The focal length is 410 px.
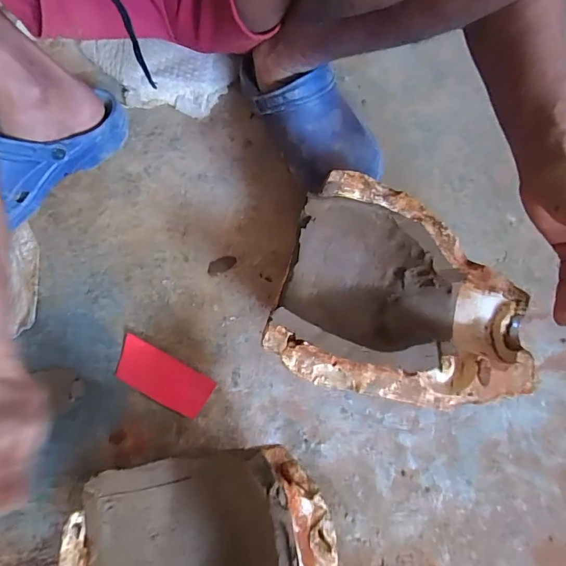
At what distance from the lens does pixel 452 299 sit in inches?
14.96

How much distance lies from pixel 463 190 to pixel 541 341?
19.1cm

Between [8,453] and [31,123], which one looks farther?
[31,123]

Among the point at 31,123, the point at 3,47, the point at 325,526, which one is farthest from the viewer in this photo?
the point at 31,123

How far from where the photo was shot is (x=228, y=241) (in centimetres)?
48.1

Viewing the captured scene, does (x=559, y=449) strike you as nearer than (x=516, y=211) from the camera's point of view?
Yes

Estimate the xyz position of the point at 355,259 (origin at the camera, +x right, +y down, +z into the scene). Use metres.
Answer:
(0.074, -0.024, 0.416)

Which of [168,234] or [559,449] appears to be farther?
[168,234]

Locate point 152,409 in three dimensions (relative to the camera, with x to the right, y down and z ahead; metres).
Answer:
(-0.131, 0.128, 0.411)

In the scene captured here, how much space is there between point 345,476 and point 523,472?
0.162 meters

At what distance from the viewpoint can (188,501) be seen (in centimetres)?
33.6

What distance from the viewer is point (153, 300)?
455 mm

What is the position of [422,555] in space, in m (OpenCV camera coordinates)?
(0.120, 0.235, 0.352)

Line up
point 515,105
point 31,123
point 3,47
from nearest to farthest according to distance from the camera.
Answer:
point 515,105 → point 3,47 → point 31,123

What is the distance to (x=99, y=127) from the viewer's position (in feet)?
1.628

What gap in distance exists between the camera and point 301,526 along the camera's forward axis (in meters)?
0.287

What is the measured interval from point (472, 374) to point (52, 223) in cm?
49.2

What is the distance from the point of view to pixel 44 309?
0.453 meters

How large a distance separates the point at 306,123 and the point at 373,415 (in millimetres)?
317

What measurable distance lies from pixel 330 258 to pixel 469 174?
221 mm

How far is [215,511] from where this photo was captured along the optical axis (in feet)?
1.073

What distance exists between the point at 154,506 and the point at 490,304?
345 millimetres

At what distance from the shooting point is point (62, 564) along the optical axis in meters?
0.288
